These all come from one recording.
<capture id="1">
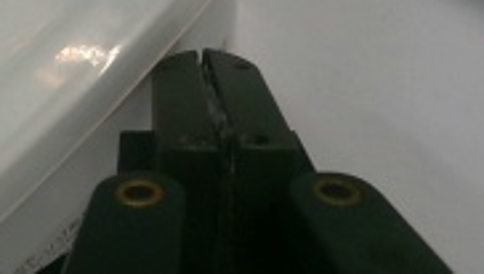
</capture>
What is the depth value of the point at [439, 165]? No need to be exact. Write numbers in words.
Fifteen centimetres
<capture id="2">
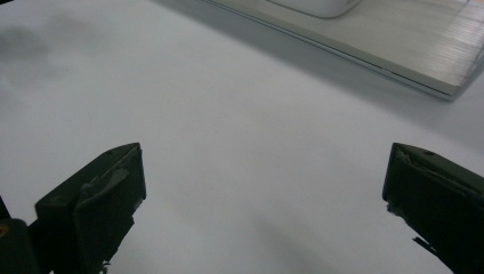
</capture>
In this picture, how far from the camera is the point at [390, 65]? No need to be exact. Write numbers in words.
Twenty-three centimetres
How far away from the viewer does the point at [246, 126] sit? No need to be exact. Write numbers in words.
Twenty-one centimetres
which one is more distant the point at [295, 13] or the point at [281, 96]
The point at [295, 13]
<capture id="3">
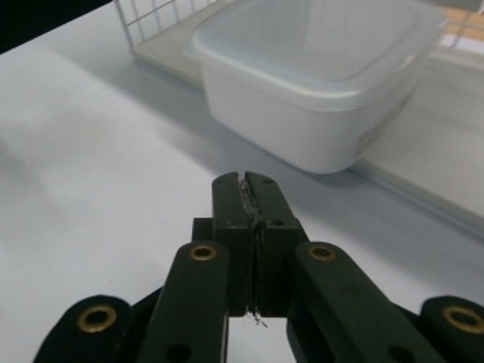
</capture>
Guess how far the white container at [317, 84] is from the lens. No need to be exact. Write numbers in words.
Sixteen centimetres
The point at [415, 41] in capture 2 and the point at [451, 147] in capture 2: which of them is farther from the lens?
The point at [415, 41] in capture 2
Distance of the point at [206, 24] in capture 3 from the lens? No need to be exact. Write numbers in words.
Twenty centimetres
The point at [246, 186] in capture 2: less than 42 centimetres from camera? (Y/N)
Y
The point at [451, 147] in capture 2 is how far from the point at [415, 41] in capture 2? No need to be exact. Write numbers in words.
Eleven centimetres
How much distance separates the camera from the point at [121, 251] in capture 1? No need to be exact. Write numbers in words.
Six centimetres
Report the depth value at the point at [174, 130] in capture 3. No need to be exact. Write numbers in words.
Twenty-seven centimetres
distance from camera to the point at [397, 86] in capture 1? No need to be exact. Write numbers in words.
Sixteen centimetres
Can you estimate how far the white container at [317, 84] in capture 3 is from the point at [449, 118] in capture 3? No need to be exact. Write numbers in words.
Twelve centimetres
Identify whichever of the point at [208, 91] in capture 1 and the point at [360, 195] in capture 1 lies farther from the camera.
The point at [208, 91] in capture 1
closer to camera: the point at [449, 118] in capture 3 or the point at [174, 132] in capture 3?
The point at [449, 118] in capture 3
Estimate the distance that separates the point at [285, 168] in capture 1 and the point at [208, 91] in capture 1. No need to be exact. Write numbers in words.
Two centimetres
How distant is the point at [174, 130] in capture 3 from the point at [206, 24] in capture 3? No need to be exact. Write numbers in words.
Nine centimetres
